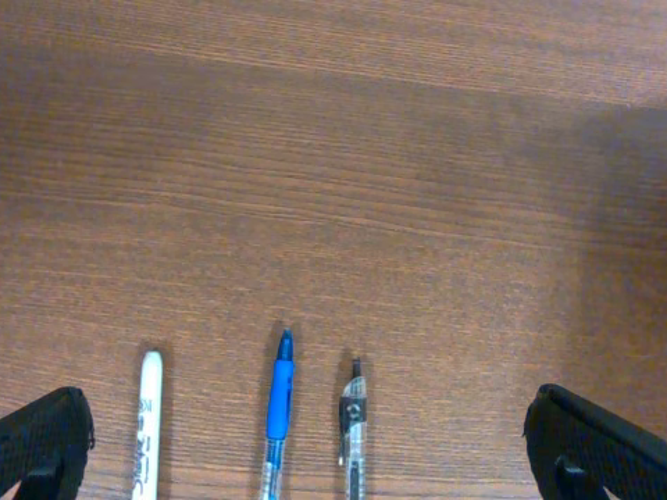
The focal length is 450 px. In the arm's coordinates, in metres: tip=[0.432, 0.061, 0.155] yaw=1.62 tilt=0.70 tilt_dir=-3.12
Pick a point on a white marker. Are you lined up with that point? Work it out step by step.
White marker: at (153, 367)
Spot straight below the gripper: (308, 382)
Gap right in the picture ≈ -0.085 m
Gap up in the picture ≈ 0.008 m
Picture right, in the arm's axes = (cos(yaw), sin(yaw)) = (cos(1.62), sin(1.62)) = (-0.049, 0.999)
Picture up, in the arm's axes = (-sin(yaw), cos(yaw)) = (-0.999, -0.049)
Move = gap right · picture right + gap up · picture up = -0.085 · (-0.049, 0.999) + 0.008 · (-0.999, -0.049) = (-0.004, -0.085) m
Target = tip + move = (0.432, 0.061) + (-0.004, -0.085) = (0.428, -0.024) m
Distance to move = √((-0.004)² + (-0.085)²) = 0.085 m
Lined up (within 0.02 m)? 0.085 ≥ 0.02, so no
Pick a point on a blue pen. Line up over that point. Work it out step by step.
Blue pen: at (282, 370)
Spot straight below the gripper: (308, 382)
Gap right in the picture ≈ -0.015 m
Gap up in the picture ≈ 0.008 m
Picture right, in the arm's axes = (cos(yaw), sin(yaw)) = (cos(1.62), sin(1.62)) = (-0.049, 0.999)
Picture up, in the arm's axes = (-sin(yaw), cos(yaw)) = (-0.999, -0.049)
Move = gap right · picture right + gap up · picture up = -0.015 · (-0.049, 0.999) + 0.008 · (-0.999, -0.049) = (-0.007, -0.015) m
Target = tip + move = (0.432, 0.061) + (-0.007, -0.015) = (0.425, 0.046) m
Distance to move = √((-0.007)² + (-0.015)²) = 0.017 m
Already lined up (within 0.02 m)? 0.017 < 0.02, so yes
